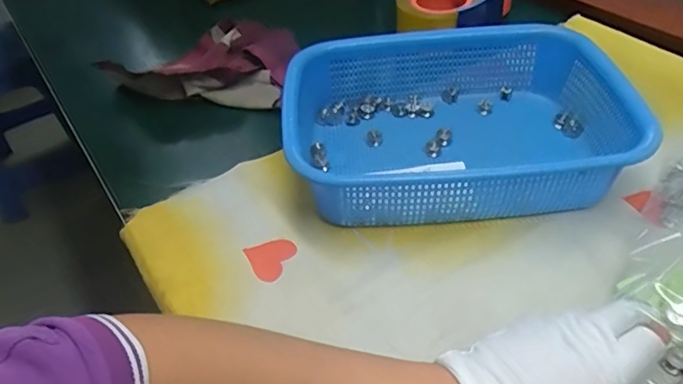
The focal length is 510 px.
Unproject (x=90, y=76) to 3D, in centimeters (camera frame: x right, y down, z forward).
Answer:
(-30.6, -14.1, 62.1)

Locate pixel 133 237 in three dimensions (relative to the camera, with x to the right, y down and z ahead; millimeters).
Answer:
(-180, 40, 440)

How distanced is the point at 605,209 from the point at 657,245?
0.063 m

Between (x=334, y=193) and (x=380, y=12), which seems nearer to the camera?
(x=334, y=193)

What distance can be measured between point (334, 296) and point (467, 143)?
0.208 metres

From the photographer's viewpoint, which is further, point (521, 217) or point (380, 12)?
point (380, 12)

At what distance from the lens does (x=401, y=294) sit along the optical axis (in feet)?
1.229

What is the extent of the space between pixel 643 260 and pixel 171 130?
487 millimetres

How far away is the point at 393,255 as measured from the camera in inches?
15.79

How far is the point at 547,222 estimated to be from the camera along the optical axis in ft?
1.378

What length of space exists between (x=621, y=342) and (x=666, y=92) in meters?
0.345

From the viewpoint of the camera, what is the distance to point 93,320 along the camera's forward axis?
0.933 feet

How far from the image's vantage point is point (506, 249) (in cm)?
40.1

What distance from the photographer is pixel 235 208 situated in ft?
1.494

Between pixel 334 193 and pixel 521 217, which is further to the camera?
pixel 521 217

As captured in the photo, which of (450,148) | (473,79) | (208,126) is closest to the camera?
(450,148)

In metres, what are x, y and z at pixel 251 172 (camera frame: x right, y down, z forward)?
(-0.085, -0.019, 0.483)

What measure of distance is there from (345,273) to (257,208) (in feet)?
0.351

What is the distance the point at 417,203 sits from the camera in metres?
0.394

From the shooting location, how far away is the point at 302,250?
41.5 cm

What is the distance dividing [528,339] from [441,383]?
0.196 ft

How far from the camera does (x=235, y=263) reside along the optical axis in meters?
0.409

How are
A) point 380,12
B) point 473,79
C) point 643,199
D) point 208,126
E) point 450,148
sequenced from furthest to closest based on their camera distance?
point 380,12 > point 208,126 > point 473,79 > point 450,148 > point 643,199
